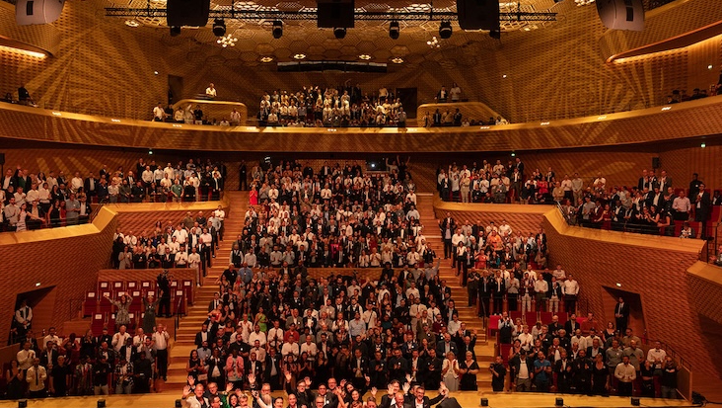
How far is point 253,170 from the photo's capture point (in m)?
24.9

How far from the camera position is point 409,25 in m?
22.6

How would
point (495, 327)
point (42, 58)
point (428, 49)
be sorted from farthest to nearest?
point (428, 49), point (42, 58), point (495, 327)

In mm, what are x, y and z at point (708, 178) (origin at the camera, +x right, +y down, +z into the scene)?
(9273, -678, 17270)

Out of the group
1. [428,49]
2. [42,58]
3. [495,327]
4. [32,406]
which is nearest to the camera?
[32,406]

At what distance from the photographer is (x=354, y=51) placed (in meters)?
26.2

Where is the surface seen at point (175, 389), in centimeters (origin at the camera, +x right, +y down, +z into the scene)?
(-371, 370, 1258)

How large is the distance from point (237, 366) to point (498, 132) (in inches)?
602

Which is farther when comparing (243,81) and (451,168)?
(243,81)

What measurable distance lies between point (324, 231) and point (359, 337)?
5.78m

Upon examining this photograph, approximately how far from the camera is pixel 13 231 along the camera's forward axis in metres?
14.4

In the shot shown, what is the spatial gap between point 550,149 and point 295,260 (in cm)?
1095

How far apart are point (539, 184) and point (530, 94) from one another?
584 cm

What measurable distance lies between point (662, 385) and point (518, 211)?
26.0 feet

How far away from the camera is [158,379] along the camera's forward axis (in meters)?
12.7

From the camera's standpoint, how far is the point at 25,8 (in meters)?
10.1

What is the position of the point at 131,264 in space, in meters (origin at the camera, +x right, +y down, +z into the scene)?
(-6.12, 1.61, 16.92)

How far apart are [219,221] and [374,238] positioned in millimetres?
4976

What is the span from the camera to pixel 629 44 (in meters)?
18.9

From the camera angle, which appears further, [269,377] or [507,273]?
[507,273]

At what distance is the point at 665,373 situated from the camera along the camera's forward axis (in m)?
12.0

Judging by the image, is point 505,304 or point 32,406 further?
point 505,304

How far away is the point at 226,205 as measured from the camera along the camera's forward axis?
69.8ft
